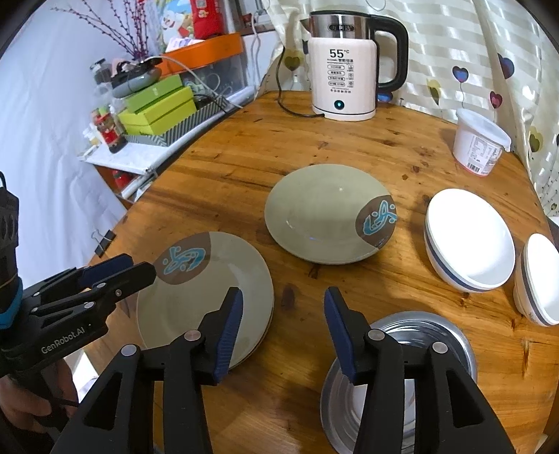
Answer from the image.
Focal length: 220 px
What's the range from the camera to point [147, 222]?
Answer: approximately 0.303 metres
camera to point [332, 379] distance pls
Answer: approximately 0.120 metres
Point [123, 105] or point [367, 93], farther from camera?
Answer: point [123, 105]
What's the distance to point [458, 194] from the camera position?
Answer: approximately 0.173 metres
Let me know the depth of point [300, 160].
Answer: approximately 0.331 metres
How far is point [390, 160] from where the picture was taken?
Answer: approximately 0.309 metres
